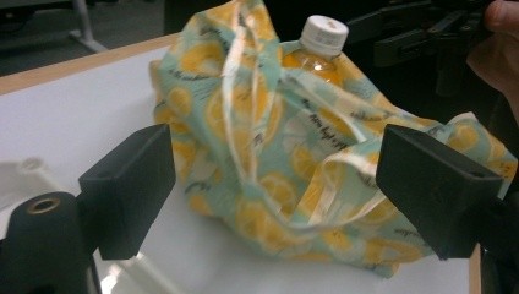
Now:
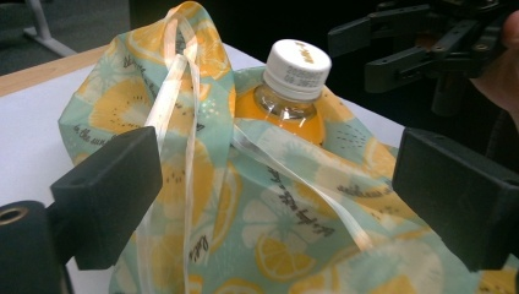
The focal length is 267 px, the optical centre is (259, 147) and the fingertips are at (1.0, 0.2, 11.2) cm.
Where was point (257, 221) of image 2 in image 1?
[293, 134]
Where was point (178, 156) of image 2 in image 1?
[245, 82]
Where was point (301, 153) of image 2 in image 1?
[326, 88]
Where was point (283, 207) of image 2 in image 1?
[312, 124]
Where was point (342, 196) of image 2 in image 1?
[353, 119]
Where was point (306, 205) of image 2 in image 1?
[328, 123]
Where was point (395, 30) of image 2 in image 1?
[402, 21]
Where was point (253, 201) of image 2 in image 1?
[292, 118]
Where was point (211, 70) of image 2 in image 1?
[264, 35]
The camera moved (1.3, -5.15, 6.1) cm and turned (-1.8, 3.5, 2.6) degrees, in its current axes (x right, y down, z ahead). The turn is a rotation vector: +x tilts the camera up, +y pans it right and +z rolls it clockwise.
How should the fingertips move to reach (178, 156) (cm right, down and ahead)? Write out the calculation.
Match in image 1: (245, 82)
Lens distortion: small
Without the rotation = (245, 82) rotated by (1.8, -3.5, -2.6) degrees = (225, 74)
Shift in y = 74 - 156 = -82 px
Pixels from centre = 74 - 147 = -73 px
Depth = (focal length * move down - pixels from centre * move ahead) / shift = (267 * (-5.15) - (-73) * 6.1) / (-82) = (-1375.05 - (-445.3)) / (-82) = -929.75 / (-82) = 11.3 cm
Right of the camera = (x - centre x) * depth / focal length = (178 - 259) * 11.3 / 267 = -3.4 cm
Down from the camera = (y - centre y) * depth / focal length = (156 - 147) * 11.3 / 267 = 0.4 cm
Offset = (right, down, depth) - fingertips = (-3.4, 0.4, 11.3) - (1.0, 0.2, 11.2) = (-4.4, 0.2, 0.1) cm
If I closed now, would that point be between the fingertips? maybe
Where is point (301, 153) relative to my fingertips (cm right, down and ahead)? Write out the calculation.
Match in image 1: (326, 88)
Lens distortion: small
Without the rotation = (326, 88) rotated by (1.8, -3.5, -2.6) degrees = (306, 77)
Shift in y = 77 - 153 = -76 px
Pixels from centre = 77 - 147 = -70 px
Depth = (focal length * move down - pixels from centre * move ahead) / shift = (267 * (-5.15) - (-70) * 6.1) / (-76) = (-1375.05 - (-427)) / (-76) = -948.05 / (-76) = 12.5 cm
Right of the camera = (x - centre x) * depth / focal length = (301 - 259) * 12.5 / 267 = 2.0 cm
Down from the camera = (y - centre y) * depth / focal length = (153 - 147) * 12.5 / 267 = 0.3 cm
Offset = (right, down, depth) - fingertips = (2.0, 0.3, 12.5) - (1.0, 0.2, 11.2) = (1.0, 0.1, 1.3) cm
If I closed now, would that point be between the fingertips? maybe
